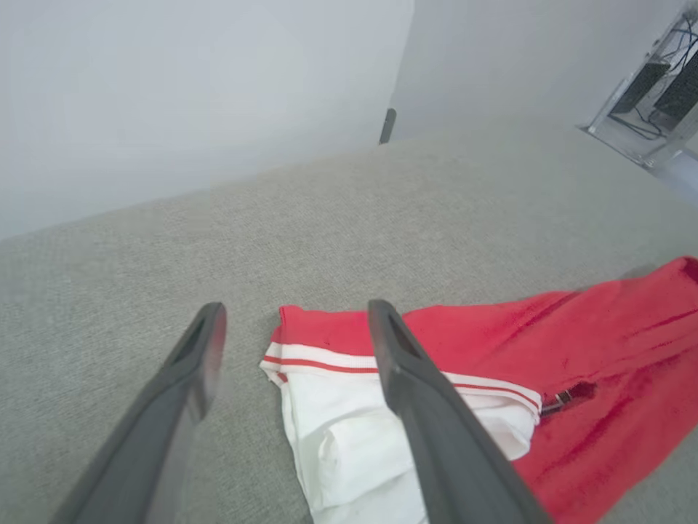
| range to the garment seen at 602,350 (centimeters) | 27.1 |
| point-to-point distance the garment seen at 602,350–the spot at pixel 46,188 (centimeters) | 61.3 |
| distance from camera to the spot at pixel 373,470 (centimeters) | 19.8 |
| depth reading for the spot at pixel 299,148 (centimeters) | 62.0 |
